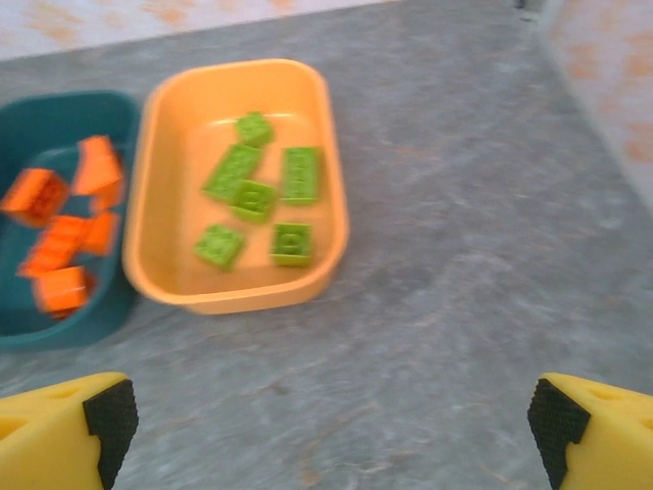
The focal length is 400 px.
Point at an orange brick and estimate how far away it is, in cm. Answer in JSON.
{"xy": [37, 194], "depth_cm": 37.6}
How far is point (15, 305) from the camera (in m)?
0.346
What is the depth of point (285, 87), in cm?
40.6
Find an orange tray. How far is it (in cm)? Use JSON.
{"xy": [194, 109], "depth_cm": 40.6}
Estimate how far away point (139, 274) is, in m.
0.286
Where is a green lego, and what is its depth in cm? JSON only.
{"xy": [241, 158], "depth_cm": 39.7}
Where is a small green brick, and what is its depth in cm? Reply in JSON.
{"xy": [255, 130], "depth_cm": 40.4}
